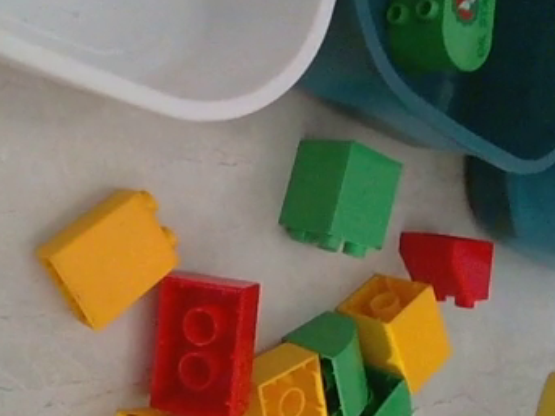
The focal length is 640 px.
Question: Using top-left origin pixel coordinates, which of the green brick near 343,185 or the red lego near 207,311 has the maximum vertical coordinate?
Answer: The red lego.

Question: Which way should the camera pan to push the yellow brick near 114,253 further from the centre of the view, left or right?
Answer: Right.

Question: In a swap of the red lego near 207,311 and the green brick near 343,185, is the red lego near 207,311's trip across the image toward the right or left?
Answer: Right.

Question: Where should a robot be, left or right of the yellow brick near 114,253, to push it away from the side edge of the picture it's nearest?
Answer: Left.

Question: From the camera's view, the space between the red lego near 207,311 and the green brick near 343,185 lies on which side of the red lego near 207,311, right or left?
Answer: Right.

